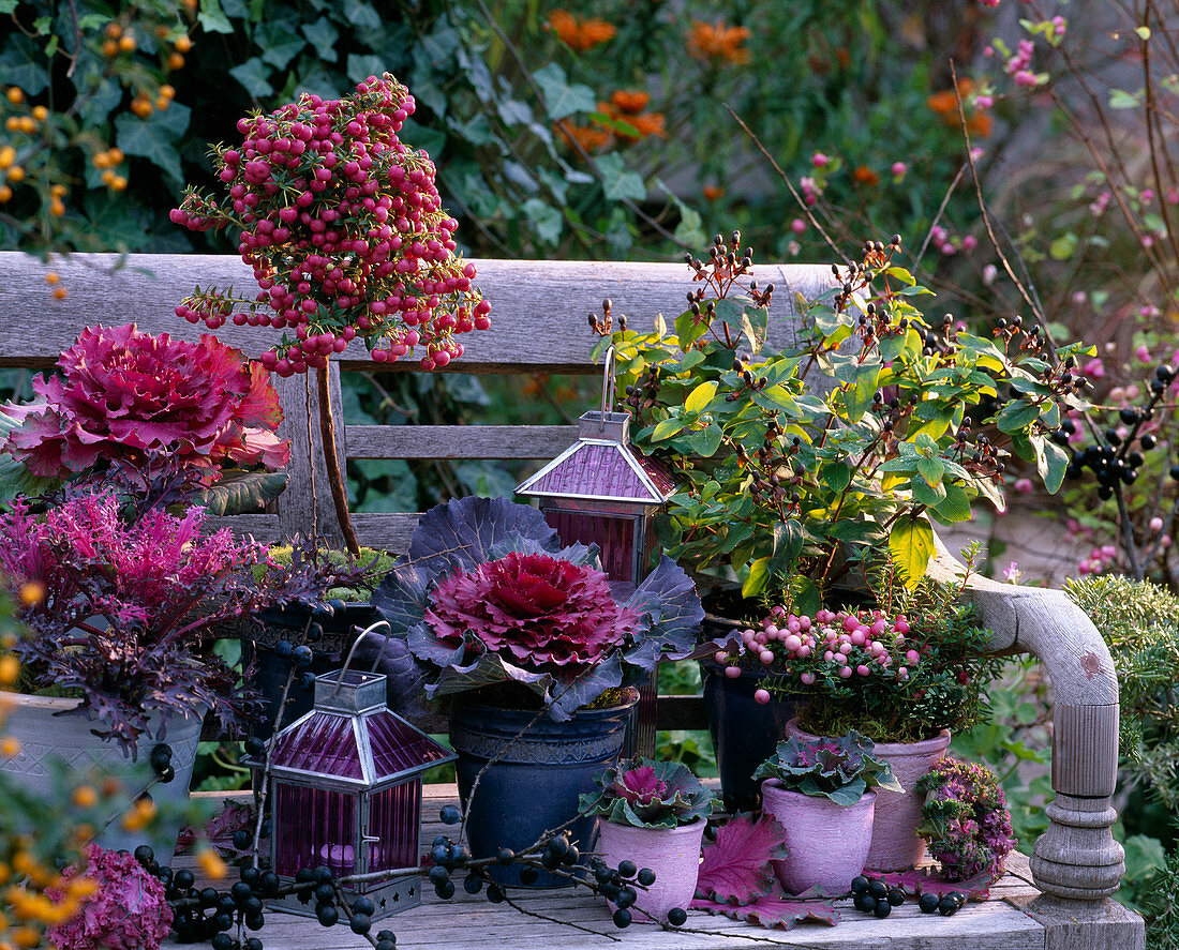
How far back from the lens is the purple glass lantern @ column 609, row 517?
about 1.49 m

Is the pink painted pot @ column 898, row 804 more than 0.3 m wide, edge to edge?
no

Quick check: width of the pink berry standard tree?
about 0.23 m

What's the length of the vector from the bench armrest @ column 1075, row 728 to the pink painted pot @ column 898, row 804?
about 0.16 m

